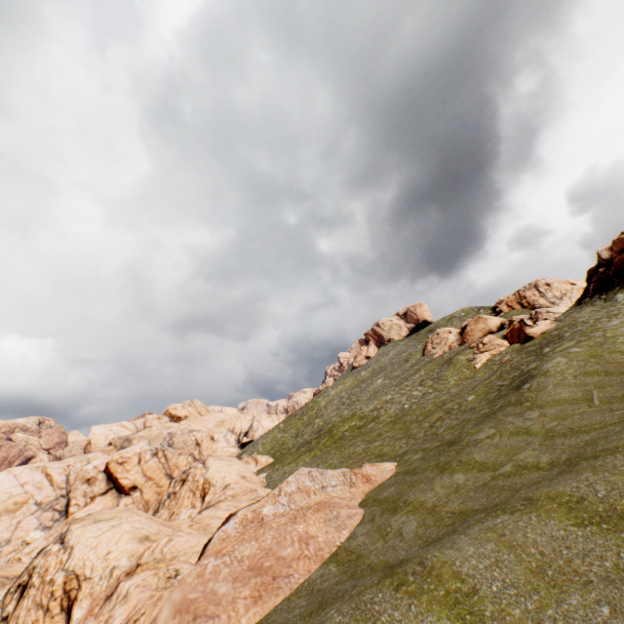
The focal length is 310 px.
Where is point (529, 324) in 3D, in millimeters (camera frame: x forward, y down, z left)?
(52375, 2046, -36581)

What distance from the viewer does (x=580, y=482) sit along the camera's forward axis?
22.5 ft

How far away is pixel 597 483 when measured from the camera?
6.63 metres

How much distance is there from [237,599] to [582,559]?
347 inches

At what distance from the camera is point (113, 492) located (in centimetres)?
6525

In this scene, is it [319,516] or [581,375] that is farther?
[581,375]

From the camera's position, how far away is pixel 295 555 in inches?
427

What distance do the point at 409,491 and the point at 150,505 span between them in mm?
71060

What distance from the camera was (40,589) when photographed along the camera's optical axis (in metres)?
18.1

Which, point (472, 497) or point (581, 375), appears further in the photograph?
point (581, 375)

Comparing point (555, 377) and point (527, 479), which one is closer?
point (527, 479)

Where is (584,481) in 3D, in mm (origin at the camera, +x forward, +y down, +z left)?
(6836, 3706, -5971)

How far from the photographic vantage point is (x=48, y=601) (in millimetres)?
17469

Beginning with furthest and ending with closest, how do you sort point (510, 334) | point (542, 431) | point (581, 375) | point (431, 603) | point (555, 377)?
point (510, 334) > point (555, 377) > point (581, 375) > point (542, 431) > point (431, 603)

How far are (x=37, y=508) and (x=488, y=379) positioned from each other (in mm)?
90074

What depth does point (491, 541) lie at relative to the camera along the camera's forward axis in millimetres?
6047

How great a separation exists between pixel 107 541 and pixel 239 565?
1568 centimetres

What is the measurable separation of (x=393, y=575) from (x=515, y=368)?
2745cm

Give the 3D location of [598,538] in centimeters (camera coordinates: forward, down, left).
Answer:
(535, 389, -491)

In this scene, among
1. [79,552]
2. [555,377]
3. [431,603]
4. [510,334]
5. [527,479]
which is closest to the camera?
[431,603]

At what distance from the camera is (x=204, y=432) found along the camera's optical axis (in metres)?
78.9

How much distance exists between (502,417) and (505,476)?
685 centimetres

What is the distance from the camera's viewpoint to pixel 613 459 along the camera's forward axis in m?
7.30
